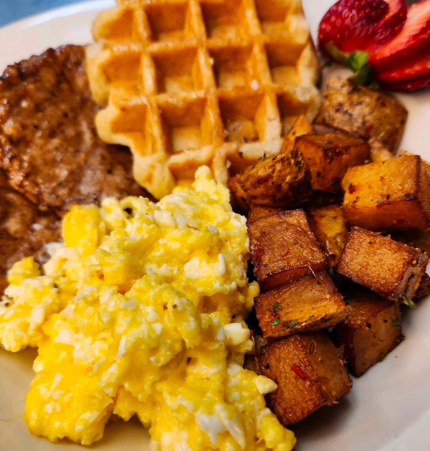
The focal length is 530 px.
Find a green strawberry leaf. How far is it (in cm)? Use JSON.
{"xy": [354, 66], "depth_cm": 16.0}
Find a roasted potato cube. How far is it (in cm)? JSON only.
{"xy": [303, 375], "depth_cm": 11.9}
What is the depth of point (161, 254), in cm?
13.3
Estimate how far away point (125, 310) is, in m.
0.119
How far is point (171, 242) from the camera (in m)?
0.133
